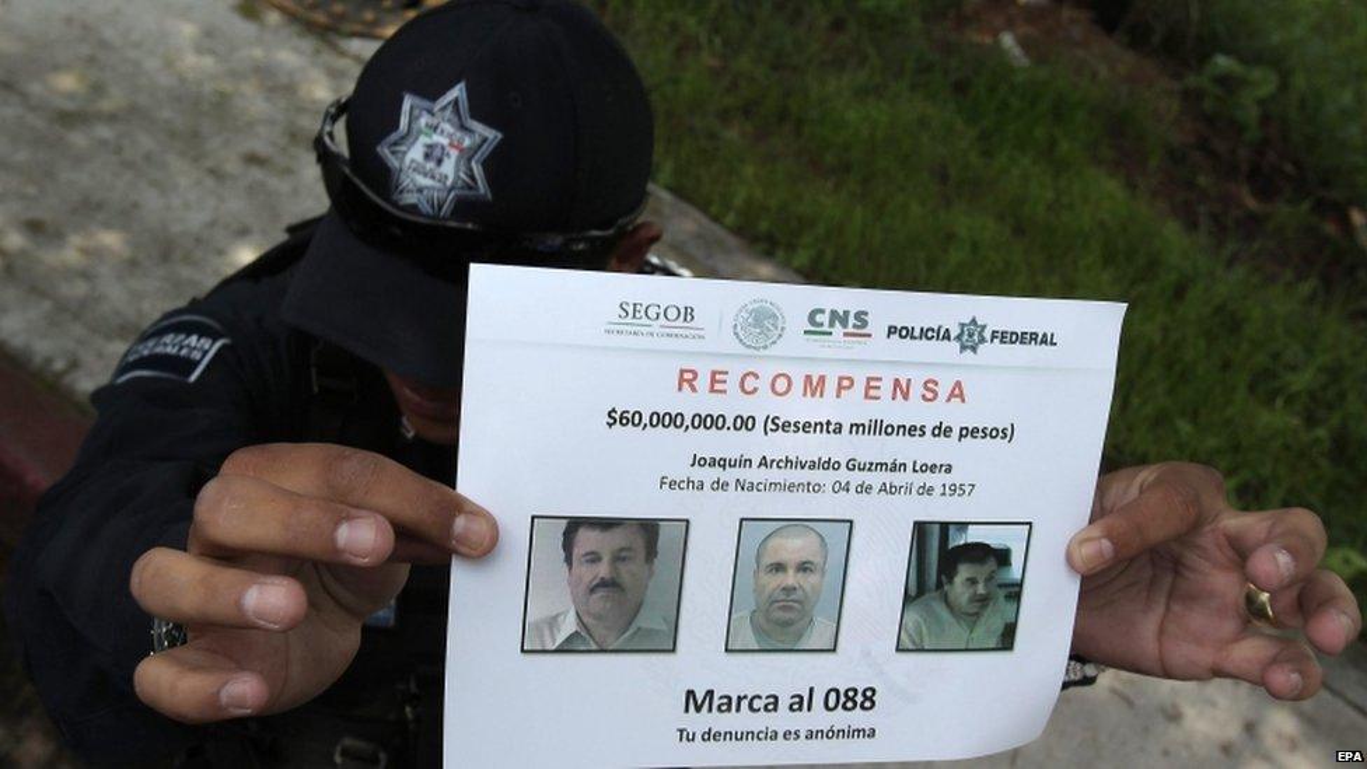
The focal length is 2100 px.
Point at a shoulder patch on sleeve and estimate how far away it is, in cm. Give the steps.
Position in the image: (172, 349)
Edge pixels: (114, 371), (224, 331)
Span in pixels = sqrt((224 - 114)^2 + (371 - 331)^2) = 117 px
Real span: about 6.6 cm
Depth = focal length * real span / span in pixels = 2100 * 6.6 / 117 = 118.5 cm
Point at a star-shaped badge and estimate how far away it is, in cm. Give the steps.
Position in the image: (437, 154)
Edge pixels: (426, 215), (461, 81)
Span in pixels = sqrt((461 - 426)^2 + (215 - 81)^2) = 138 px
Real span: about 7.3 cm
Depth = focal length * real span / span in pixels = 2100 * 7.3 / 138 = 111.1 cm
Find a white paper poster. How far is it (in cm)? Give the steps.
Position in the image: (765, 517)
Edge pixels: (457, 567), (1095, 478)
Span in pixels = sqrt((1095 - 457)^2 + (567 - 478)^2) = 644 px
Real span: about 28.2 cm
Depth = focal length * real span / span in pixels = 2100 * 28.2 / 644 = 92.0 cm
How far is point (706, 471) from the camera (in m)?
0.910
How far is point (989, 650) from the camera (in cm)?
96.1
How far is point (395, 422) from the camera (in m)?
1.216
